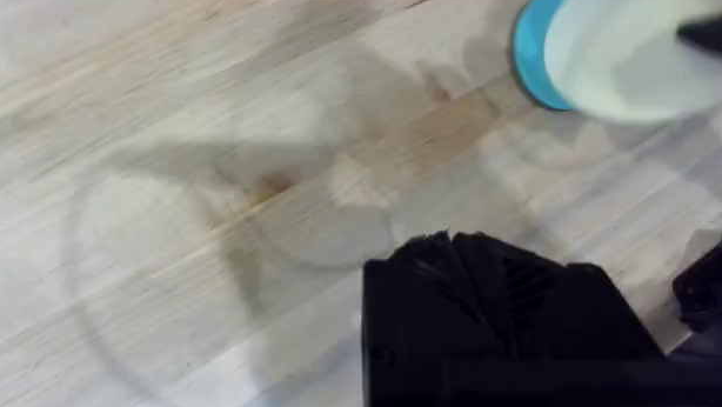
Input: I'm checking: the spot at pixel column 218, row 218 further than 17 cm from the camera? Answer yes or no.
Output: Yes.
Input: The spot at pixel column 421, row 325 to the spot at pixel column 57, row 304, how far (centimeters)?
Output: 29.6 cm.
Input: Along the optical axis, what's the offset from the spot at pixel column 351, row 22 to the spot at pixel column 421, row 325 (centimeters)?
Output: -22.9 cm.
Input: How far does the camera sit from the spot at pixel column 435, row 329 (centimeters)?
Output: 13.6 cm.
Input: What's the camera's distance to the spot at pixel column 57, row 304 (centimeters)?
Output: 30.7 cm.
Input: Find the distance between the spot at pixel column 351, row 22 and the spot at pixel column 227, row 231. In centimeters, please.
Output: 20.2 cm.
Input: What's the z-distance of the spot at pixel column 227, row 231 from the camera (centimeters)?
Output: 34.0 cm.
